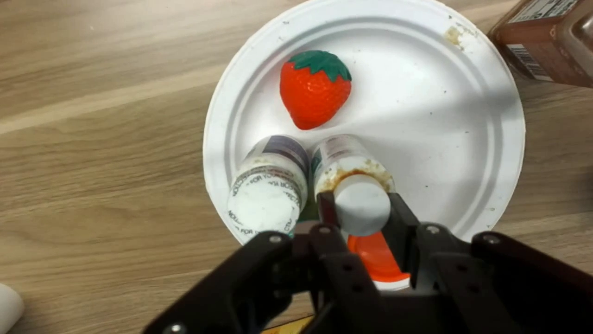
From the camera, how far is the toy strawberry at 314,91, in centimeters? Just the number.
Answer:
20
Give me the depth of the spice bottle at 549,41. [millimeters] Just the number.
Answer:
161
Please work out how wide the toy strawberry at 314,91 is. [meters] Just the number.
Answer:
0.04
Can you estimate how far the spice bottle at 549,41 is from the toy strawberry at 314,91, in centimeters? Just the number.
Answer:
12
